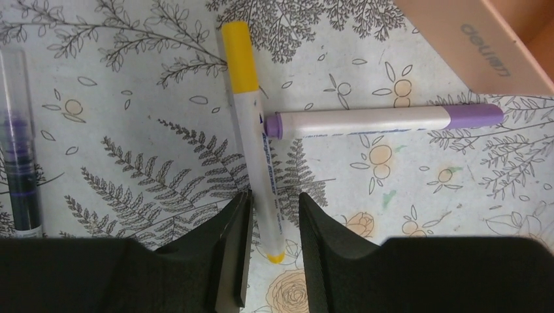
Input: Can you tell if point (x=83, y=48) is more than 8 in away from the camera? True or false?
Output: false
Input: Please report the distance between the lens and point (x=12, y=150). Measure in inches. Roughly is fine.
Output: Point (x=12, y=150) sits 5 in from the camera.
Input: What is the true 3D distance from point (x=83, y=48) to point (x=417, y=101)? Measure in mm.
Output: distance from point (x=83, y=48) to point (x=417, y=101) is roughly 165 mm
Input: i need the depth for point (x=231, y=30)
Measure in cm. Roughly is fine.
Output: Seen from the camera, point (x=231, y=30) lies at a depth of 12 cm.
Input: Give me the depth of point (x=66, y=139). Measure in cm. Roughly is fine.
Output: From the viewpoint of this photo, point (x=66, y=139) is 13 cm away.
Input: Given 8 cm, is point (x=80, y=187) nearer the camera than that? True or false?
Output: false
